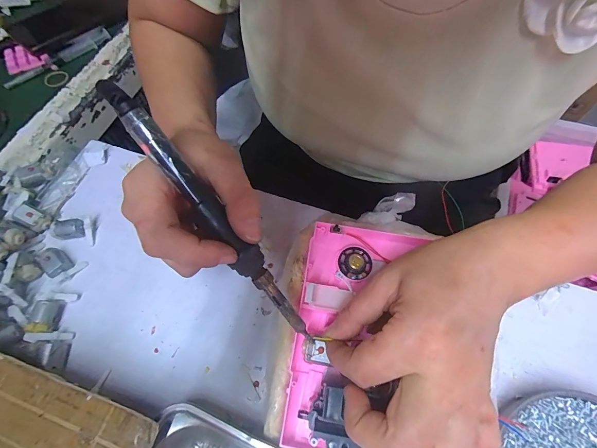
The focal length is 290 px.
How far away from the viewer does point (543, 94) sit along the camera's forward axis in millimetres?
192

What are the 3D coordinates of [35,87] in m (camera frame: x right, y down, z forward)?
(-0.351, -0.182, 0.393)

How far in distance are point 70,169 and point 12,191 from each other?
0.181ft

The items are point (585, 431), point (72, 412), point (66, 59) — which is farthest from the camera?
point (66, 59)

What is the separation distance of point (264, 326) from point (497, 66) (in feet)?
0.840

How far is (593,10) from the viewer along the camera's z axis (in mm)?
134

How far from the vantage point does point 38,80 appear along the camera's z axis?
1.300 ft

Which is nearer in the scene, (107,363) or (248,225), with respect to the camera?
(248,225)

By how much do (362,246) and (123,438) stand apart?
21.1cm

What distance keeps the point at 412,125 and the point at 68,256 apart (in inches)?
13.12

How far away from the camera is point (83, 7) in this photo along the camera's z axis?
0.444m

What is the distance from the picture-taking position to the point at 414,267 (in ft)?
0.575

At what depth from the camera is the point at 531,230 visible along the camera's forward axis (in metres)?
0.184

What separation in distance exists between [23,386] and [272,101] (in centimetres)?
28.0

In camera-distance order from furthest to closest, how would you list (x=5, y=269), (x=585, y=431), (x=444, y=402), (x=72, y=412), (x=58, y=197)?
(x=58, y=197), (x=5, y=269), (x=585, y=431), (x=72, y=412), (x=444, y=402)

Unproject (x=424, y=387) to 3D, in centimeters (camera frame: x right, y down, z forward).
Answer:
(6.2, 8.0, 14.5)

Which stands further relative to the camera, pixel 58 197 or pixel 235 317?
pixel 58 197

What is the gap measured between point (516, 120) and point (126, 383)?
35.8 cm

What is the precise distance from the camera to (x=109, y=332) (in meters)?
0.258

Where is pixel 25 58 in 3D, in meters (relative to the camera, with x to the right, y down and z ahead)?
(-0.380, -0.230, 0.410)

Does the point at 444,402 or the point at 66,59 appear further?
the point at 66,59

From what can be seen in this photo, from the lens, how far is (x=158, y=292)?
27.5 cm

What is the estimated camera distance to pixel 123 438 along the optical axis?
0.589ft
